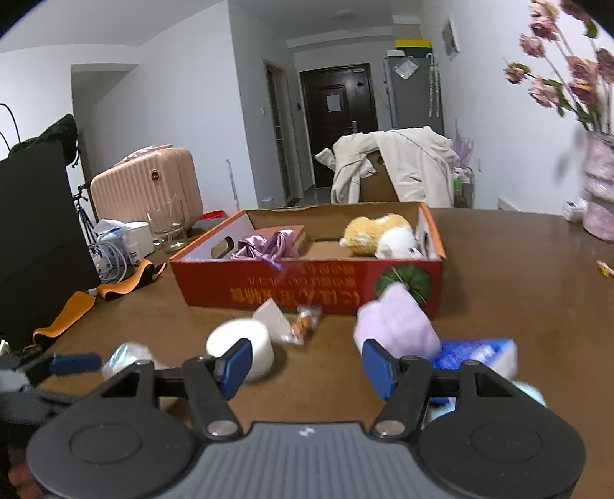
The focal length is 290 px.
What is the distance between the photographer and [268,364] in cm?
24.7

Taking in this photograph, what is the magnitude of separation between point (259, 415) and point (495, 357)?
0.585 feet

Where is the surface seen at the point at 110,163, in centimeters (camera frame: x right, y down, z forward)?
(-273.6, -158.0, 301.8)

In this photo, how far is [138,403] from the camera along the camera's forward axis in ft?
0.193

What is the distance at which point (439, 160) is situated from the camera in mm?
961

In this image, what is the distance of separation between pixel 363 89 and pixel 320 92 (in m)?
0.701

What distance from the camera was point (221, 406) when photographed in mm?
65

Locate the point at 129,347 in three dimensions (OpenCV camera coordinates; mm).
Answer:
(-154, 60, 205)

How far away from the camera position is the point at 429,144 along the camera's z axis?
0.964 metres

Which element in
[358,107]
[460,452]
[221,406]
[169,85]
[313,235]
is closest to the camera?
[460,452]

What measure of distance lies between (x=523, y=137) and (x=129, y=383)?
1398mm

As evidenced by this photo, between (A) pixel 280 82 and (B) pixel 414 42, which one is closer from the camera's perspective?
(B) pixel 414 42

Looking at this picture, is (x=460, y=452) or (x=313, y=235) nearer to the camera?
(x=460, y=452)

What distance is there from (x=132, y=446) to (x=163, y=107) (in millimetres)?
3547

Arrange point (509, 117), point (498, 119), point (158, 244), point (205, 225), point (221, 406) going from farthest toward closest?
point (498, 119) > point (509, 117) > point (205, 225) > point (158, 244) > point (221, 406)

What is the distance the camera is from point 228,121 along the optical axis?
2.498m

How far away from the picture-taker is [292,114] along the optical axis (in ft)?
12.459

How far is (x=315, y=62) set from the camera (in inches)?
145.00

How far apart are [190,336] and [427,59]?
3.183m

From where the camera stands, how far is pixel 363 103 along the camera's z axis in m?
3.911

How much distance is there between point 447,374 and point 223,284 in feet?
0.942

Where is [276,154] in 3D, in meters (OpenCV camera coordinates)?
(-0.398, -1.532, 3.326)
